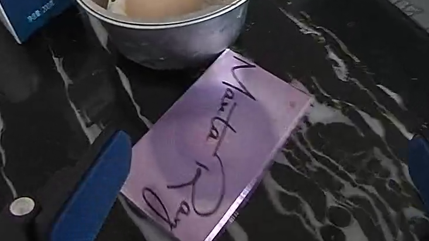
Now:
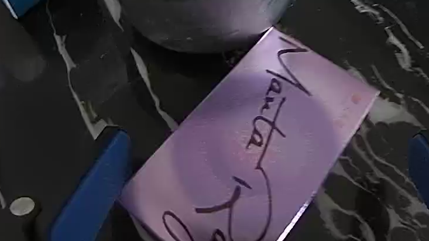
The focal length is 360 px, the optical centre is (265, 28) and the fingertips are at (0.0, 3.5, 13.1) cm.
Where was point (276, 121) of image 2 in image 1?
[229, 121]
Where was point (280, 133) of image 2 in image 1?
[231, 129]
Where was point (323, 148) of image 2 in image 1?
[265, 142]
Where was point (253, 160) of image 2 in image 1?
[211, 149]
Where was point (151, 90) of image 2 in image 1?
[133, 100]
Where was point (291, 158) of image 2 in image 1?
[240, 148]
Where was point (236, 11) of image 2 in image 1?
[198, 37]
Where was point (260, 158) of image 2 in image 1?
[216, 147]
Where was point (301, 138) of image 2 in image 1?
[248, 134]
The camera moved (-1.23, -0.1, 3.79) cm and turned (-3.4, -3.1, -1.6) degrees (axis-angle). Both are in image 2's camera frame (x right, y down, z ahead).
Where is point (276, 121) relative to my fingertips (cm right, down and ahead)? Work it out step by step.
In image 1: (229, 121)
Lens distortion: small
Corrected for the turn = (229, 121) rotated by (3.4, 3.1, 1.6) degrees = (247, 97)
Parallax in x = 247 - 276 = -29 px
Pixels from centre = 247 - 265 = -18 px
Depth = (focal length * move right - pixels from centre * move ahead) / parallax = (360 * (-1.23) - (-18) * 3.79) / (-29) = (-442.8 - (-68.22)) / (-29) = -374.58 / (-29) = 12.9 cm
Right of the camera = (x - centre x) * depth / focal length = (276 - 265) * 12.9 / 360 = 0.4 cm
Down from the camera = (y - centre y) * depth / focal length = (121 - 28) * 12.9 / 360 = 3.3 cm
Offset = (right, down, depth) - fingertips = (0.4, 3.3, 12.9) - (0.0, 3.5, 13.1) = (0.4, -0.2, -0.2) cm
Between the fingers? yes
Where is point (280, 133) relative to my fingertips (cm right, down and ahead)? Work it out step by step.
In image 1: (231, 129)
Lens distortion: small
Corrected for the turn = (231, 129) rotated by (3.4, 3.1, 1.6) degrees = (248, 105)
Parallax in x = 248 - 280 = -32 px
Pixels from centre = 248 - 265 = -17 px
Depth = (focal length * move right - pixels from centre * move ahead) / parallax = (360 * (-1.23) - (-17) * 3.79) / (-32) = (-442.8 - (-64.43)) / (-32) = -378.37 / (-32) = 11.8 cm
Right of the camera = (x - centre x) * depth / focal length = (280 - 265) * 11.8 / 360 = 0.5 cm
Down from the camera = (y - centre y) * depth / focal length = (133 - 28) * 11.8 / 360 = 3.4 cm
Offset = (right, down, depth) - fingertips = (0.5, 3.4, 11.8) - (0.0, 3.5, 13.1) = (0.5, -0.1, -1.3) cm
Between the fingers? yes
